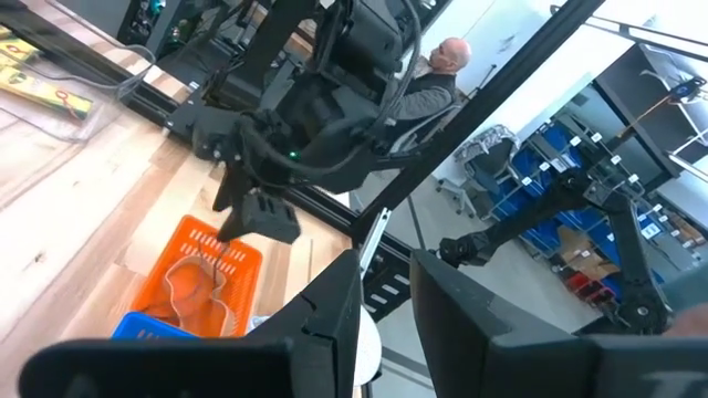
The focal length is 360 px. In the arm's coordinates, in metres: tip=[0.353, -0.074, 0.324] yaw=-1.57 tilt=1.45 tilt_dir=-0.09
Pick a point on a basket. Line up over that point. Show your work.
Basket: at (193, 239)
Where the gripper would land: below the picture
Error right in the picture: about -0.055 m
Error up in the picture: about 0.296 m
Picture right, in the arm's axes = (cos(yaw), sin(yaw)) = (cos(-1.57), sin(-1.57)) = (0.001, -1.000)
Picture up, in the arm's axes = (-sin(yaw), cos(yaw)) = (1.000, 0.001)
Move = error right * picture right + error up * picture up = -0.055 * (0.001, -1.000) + 0.296 * (1.000, 0.001) = (0.296, 0.055) m
Goal = tip + move = (0.353, -0.074) + (0.296, 0.055) = (0.649, -0.019) m
Distance to move = sqrt(0.296^2 + 0.055^2) = 0.301 m
Lined up before the move (within 0.02 m)? 0.301 >= 0.02, so no
